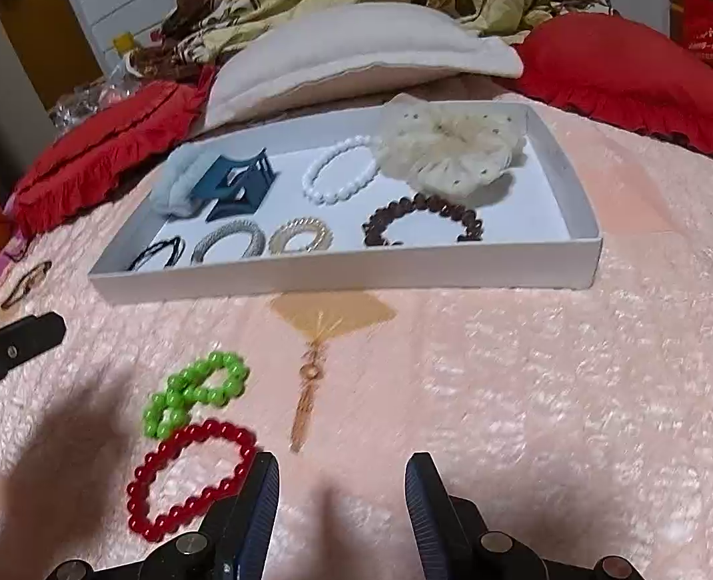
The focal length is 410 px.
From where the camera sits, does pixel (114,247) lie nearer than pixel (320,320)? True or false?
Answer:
False.
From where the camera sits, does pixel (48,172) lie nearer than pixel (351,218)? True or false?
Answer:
False.
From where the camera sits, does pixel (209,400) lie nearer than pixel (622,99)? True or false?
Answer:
True.
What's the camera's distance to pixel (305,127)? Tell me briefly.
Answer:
Relative to the camera, pixel (305,127) sits at a depth of 37.5 cm.
